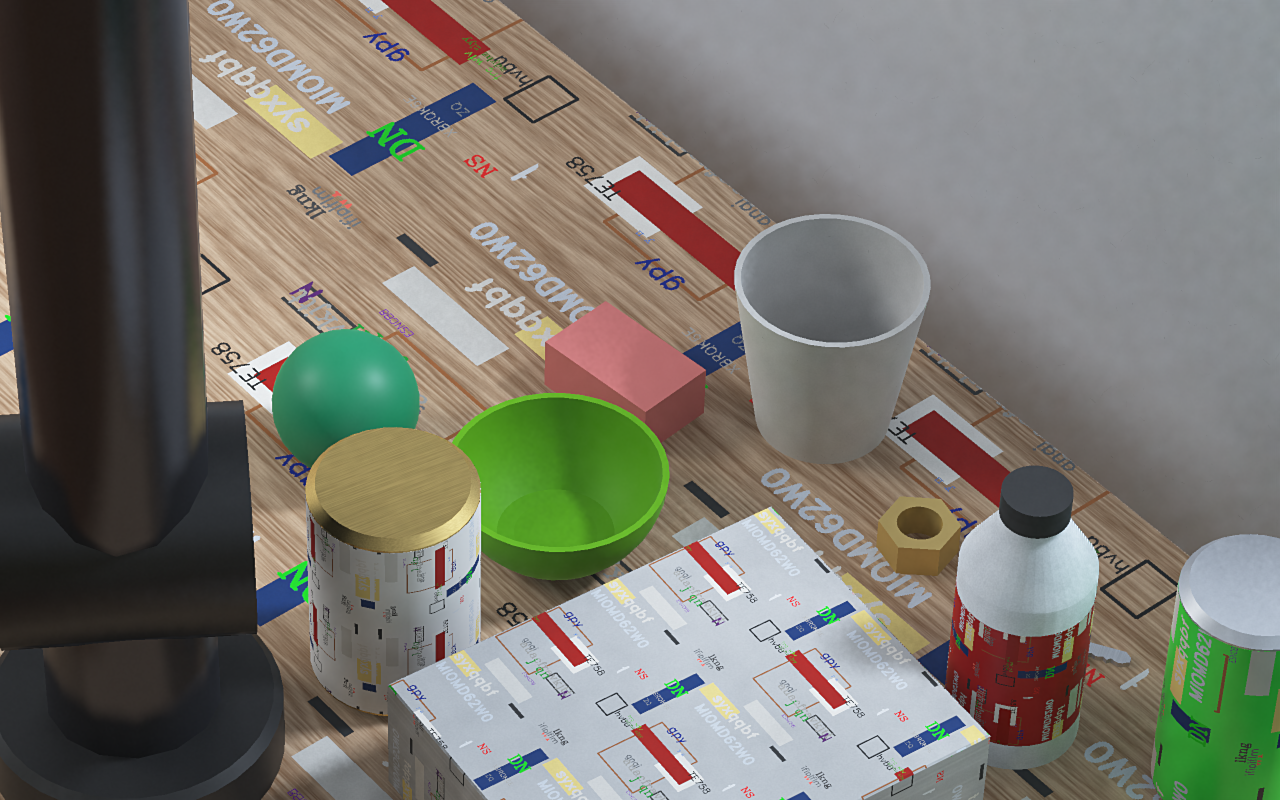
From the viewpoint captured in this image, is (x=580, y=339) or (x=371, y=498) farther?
(x=580, y=339)

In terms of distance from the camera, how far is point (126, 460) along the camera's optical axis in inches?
74.01

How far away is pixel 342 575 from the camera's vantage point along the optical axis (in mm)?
2028

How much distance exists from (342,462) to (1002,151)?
1.526ft

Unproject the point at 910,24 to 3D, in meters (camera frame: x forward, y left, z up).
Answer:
(2.375, -0.133, 0.185)

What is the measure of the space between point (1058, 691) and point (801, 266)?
0.268m

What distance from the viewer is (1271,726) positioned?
6.561ft

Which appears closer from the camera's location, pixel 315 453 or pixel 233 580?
pixel 233 580

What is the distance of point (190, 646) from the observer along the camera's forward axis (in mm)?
1990

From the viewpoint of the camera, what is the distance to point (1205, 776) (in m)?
2.026

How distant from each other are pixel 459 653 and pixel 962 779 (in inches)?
8.55

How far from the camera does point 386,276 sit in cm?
228.7

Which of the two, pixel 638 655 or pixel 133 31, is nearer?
pixel 133 31

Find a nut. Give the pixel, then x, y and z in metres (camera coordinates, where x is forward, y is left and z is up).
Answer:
(921, 522), at (2.169, -0.127, -0.055)

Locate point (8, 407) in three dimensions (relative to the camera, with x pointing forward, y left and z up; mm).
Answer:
(2217, 290, -3)

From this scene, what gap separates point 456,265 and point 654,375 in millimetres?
141

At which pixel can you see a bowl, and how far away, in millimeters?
[564,483], 2182 millimeters

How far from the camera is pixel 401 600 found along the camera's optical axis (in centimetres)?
203.0

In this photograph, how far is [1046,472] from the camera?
78.95 inches
